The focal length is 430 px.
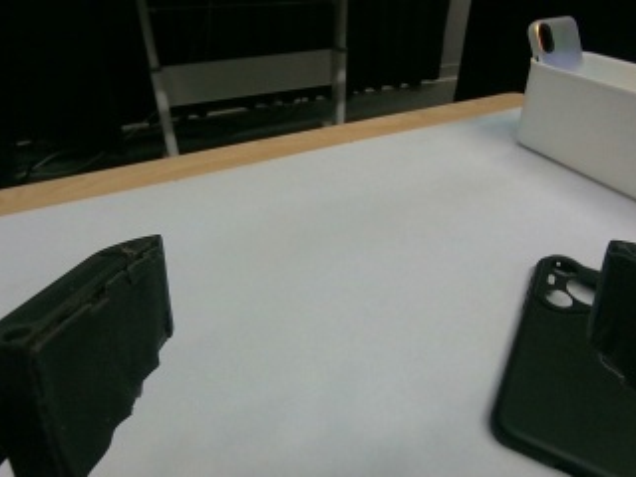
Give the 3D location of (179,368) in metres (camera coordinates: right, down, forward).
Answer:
(-0.078, 0.074, 0.249)

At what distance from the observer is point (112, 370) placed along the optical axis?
0.070m

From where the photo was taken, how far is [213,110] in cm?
216.9

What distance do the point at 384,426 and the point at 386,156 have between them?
1.046 ft

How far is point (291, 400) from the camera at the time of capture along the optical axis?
0.760ft

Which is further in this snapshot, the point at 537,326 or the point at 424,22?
the point at 424,22

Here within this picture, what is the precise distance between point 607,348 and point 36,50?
73.38 inches

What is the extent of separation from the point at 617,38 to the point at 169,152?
150.8cm

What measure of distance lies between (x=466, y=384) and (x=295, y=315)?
11.2 centimetres

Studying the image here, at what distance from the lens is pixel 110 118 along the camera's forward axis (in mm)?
1579

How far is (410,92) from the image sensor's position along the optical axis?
8.677ft

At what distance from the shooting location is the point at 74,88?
5.076 feet

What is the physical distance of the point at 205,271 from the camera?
317 mm

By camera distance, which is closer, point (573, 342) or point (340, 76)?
point (573, 342)

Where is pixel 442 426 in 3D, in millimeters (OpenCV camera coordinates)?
(64, 96, 218)

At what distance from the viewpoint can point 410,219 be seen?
371mm

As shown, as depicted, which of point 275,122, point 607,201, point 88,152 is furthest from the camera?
point 275,122

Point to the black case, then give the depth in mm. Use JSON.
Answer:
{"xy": [575, 396], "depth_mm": 220}
